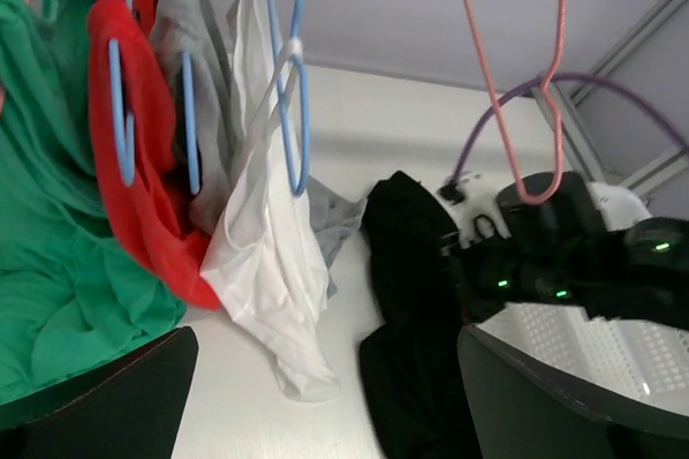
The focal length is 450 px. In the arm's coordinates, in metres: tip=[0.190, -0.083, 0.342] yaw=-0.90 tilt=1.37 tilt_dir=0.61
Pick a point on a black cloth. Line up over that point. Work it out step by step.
Black cloth: at (409, 363)
Going straight down, the gripper lands at: (223, 453)
Gap right in the picture: about 0.199 m
Gap up in the picture: about 0.105 m
Picture right, in the arm's axes = (cos(yaw), sin(yaw)) = (cos(-0.90), sin(-0.90)) = (0.622, -0.783)
Picture up, in the arm's axes = (-sin(yaw), cos(yaw)) = (0.783, 0.622)
Move = gap right * picture right + gap up * picture up = 0.199 * (0.622, -0.783) + 0.105 * (0.783, 0.622) = (0.206, -0.091) m
New position = tip + move = (0.190, -0.083) + (0.206, -0.091) = (0.396, -0.174) m
Length of the move = sqrt(0.206^2 + (-0.091)^2) = 0.225 m
Lined up before moving (within 0.02 m)? 0.225 >= 0.02, so no
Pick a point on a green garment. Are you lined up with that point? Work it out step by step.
Green garment: at (68, 305)
Going straight down, the gripper lands at: (223, 453)
Gap right in the picture: about -0.158 m
Gap up in the picture: about 0.115 m
Picture right, in the arm's axes = (cos(yaw), sin(yaw)) = (cos(-0.90), sin(-0.90)) = (0.622, -0.783)
Picture up, in the arm's axes = (-sin(yaw), cos(yaw)) = (0.783, 0.622)
Move = gap right * picture right + gap up * picture up = -0.158 * (0.622, -0.783) + 0.115 * (0.783, 0.622) = (-0.008, 0.195) m
New position = tip + move = (0.190, -0.083) + (-0.008, 0.195) = (0.182, 0.112) m
Length of the move = sqrt((-0.008)^2 + 0.195^2) = 0.195 m
Lined up (within 0.02 m)? 0.195 >= 0.02, so no
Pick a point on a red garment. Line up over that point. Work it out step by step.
Red garment: at (148, 212)
Going straight down, the gripper lands at: (223, 453)
Gap right in the picture: about -0.081 m
Gap up in the picture: about 0.117 m
Picture right, in the arm's axes = (cos(yaw), sin(yaw)) = (cos(-0.90), sin(-0.90)) = (0.622, -0.783)
Picture up, in the arm's axes = (-sin(yaw), cos(yaw)) = (0.783, 0.622)
Move = gap right * picture right + gap up * picture up = -0.081 * (0.622, -0.783) + 0.117 * (0.783, 0.622) = (0.041, 0.136) m
New position = tip + move = (0.190, -0.083) + (0.041, 0.136) = (0.231, 0.053) m
Length of the move = sqrt(0.041^2 + 0.136^2) = 0.142 m
Lined up before moving (within 0.02 m)? 0.142 >= 0.02, so no
